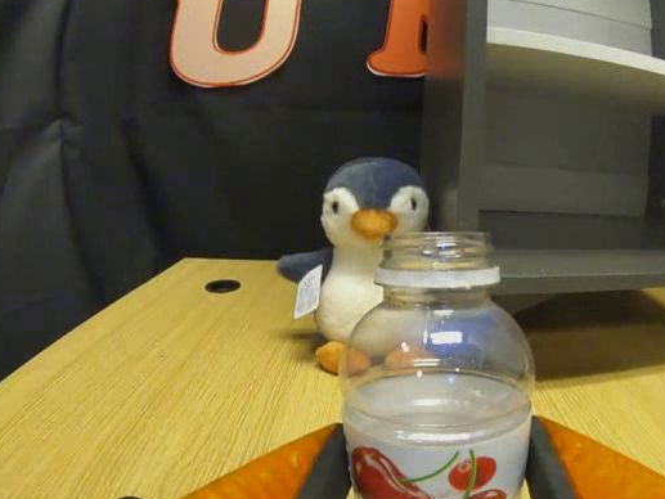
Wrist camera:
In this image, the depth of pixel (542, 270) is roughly 297 mm.
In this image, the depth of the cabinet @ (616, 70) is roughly 255 mm.
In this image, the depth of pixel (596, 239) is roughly 374 mm.
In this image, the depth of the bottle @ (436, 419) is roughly 100 mm.
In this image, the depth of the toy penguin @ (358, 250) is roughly 381 mm.
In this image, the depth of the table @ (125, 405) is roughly 332 mm.
